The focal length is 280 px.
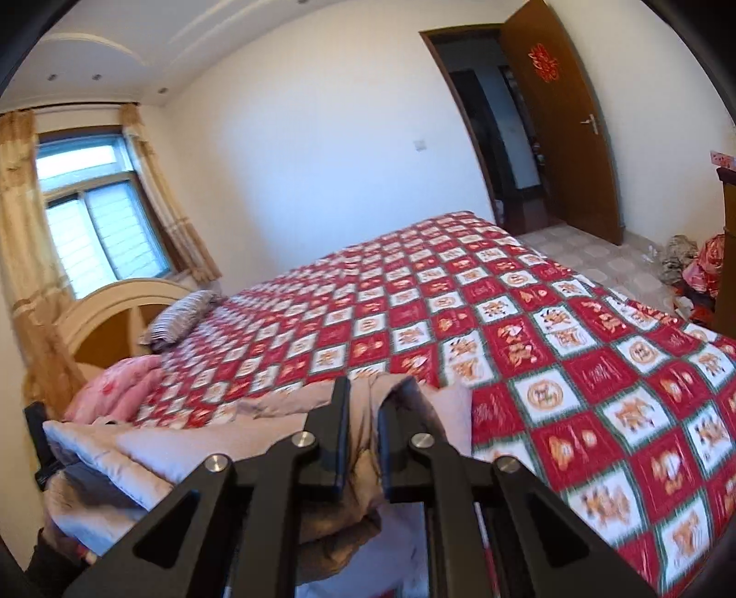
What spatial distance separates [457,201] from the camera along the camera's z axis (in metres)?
2.159

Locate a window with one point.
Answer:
(97, 226)

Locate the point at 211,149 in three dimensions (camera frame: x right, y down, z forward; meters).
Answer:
(-1.331, -1.493, 1.983)

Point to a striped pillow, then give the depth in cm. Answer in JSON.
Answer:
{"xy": [182, 314], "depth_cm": 143.3}

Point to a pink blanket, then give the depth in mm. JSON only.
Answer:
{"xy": [122, 381], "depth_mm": 807}

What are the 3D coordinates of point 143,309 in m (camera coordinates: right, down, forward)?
(-1.388, -0.034, 1.437)

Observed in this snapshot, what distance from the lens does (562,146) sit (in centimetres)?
161.9

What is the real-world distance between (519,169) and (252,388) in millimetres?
4335

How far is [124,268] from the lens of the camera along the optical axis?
1.484 metres

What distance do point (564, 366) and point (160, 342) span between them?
1821 mm

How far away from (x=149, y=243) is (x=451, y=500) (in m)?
2.524

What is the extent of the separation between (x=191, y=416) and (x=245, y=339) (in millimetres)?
374

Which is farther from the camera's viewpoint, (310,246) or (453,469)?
(310,246)

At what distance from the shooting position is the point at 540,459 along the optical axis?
243mm

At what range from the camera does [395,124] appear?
6.255ft

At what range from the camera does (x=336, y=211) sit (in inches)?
89.15

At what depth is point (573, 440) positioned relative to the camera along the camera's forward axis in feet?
0.777

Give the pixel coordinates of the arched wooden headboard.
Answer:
[114, 312]

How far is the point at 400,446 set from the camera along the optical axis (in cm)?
7.5

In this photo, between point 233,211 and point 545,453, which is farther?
point 233,211

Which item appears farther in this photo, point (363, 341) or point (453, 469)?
point (363, 341)

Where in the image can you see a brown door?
(566, 119)
